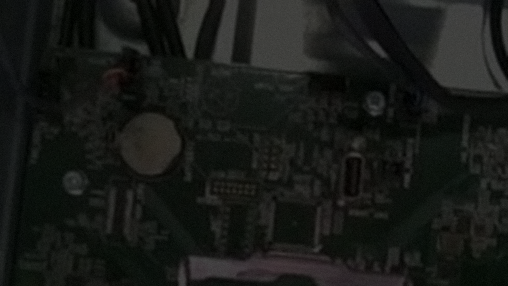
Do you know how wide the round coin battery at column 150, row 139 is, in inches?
0.9 in
